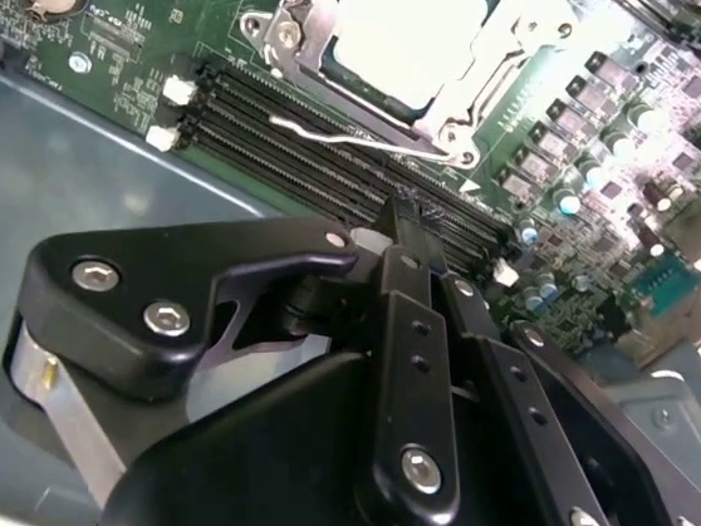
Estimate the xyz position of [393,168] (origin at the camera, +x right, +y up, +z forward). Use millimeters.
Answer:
(18, 38, 202)

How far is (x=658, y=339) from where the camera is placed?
21.3cm

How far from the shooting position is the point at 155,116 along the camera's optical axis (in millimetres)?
182

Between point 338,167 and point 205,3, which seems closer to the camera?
point 205,3

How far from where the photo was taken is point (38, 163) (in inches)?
6.65

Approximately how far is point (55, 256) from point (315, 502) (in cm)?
5.1

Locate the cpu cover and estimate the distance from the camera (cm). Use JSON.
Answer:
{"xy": [288, 18], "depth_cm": 17.0}

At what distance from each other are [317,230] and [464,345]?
4.1 centimetres

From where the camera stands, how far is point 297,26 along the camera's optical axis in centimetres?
17.1

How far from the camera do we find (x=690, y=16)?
0.517ft

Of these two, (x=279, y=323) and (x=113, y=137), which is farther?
(x=113, y=137)

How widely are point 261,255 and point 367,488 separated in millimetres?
49

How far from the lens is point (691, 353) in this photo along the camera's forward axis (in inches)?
7.77

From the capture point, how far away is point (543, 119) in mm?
186

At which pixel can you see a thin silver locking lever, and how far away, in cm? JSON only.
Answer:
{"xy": [346, 137], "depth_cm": 19.6}

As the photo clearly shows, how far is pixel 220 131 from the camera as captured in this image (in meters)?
0.20

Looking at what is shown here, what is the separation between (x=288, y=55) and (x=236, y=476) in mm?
156

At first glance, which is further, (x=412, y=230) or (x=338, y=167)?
(x=338, y=167)

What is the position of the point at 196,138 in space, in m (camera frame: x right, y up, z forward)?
(-0.061, 0.049, 0.199)
